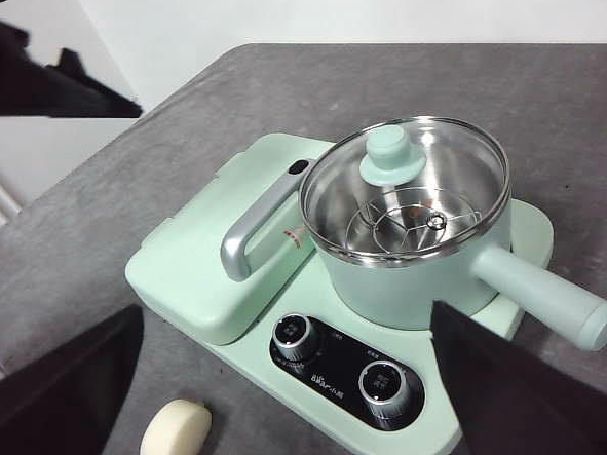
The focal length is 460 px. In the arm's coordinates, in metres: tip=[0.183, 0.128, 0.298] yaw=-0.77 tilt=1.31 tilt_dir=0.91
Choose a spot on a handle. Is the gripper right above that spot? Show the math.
Handle: pixel (571, 310)
Going straight down, the gripper lands: below the image
Gap right in the image ≈ 0.113 m
Gap up in the image ≈ 0.094 m
Image right, in the arm's axes = (cos(yaw), sin(yaw)) = (cos(-0.77), sin(-0.77)) = (0.718, -0.696)
Image up, in the arm's axes = (-sin(yaw), cos(yaw)) = (0.696, 0.718)
Move = gap right · image right + gap up · image up = 0.113 · (0.718, -0.696) + 0.094 · (0.696, 0.718) = (0.147, -0.011) m
New position = tip + move = (0.183, 0.128) + (0.147, -0.011) = (0.330, 0.117) m
Distance to move = √(0.147² + (-0.011)²) = 0.147 m
Lined up (within 0.02 m)? 0.147 ≥ 0.02, so no
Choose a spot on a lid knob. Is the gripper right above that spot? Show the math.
Lid knob: pixel (393, 161)
Going straight down, the gripper lands: below the image
Gap right in the image ≈ 0.045 m
Gap up in the image ≈ 0.201 m
Image right, in the arm's axes = (cos(yaw), sin(yaw)) = (cos(-0.77), sin(-0.77)) = (0.718, -0.696)
Image up, in the arm's axes = (-sin(yaw), cos(yaw)) = (0.696, 0.718)
Move = gap right · image right + gap up · image up = 0.045 · (0.718, -0.696) + 0.201 · (0.696, 0.718) = (0.172, 0.113) m
New position = tip + move = (0.183, 0.128) + (0.172, 0.113) = (0.355, 0.241) m
Distance to move = √(0.172² + 0.113²) = 0.206 m
Lined up (within 0.02 m)? 0.206 ≥ 0.02, so no
